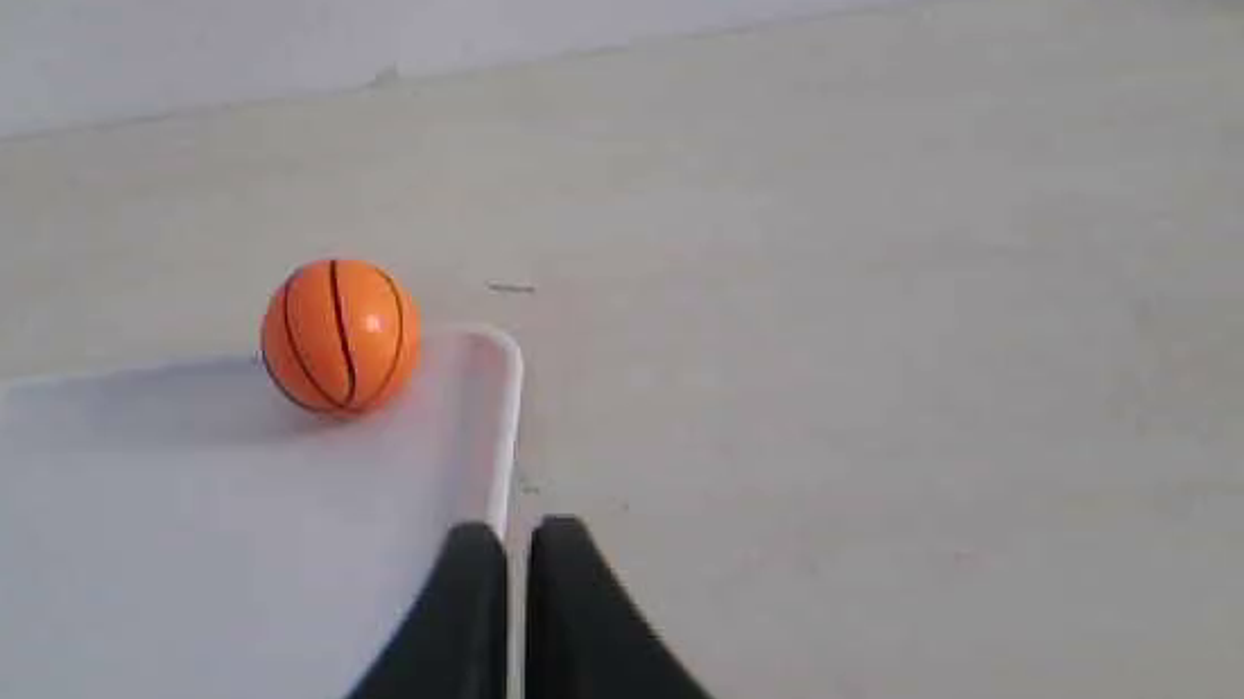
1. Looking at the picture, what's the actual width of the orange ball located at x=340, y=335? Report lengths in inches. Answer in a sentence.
The physical width of the orange ball located at x=340, y=335 comes out to 2in.
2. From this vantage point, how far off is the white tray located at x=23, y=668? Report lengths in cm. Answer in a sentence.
The estimated depth of the white tray located at x=23, y=668 from the camera is 36cm.
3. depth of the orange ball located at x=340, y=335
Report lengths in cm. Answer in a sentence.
Seen from the camera, the orange ball located at x=340, y=335 lies at a depth of 40cm.
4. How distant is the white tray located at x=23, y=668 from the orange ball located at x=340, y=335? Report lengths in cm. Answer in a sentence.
The direct distance between the orange ball located at x=340, y=335 and the white tray located at x=23, y=668 works out to 15cm.
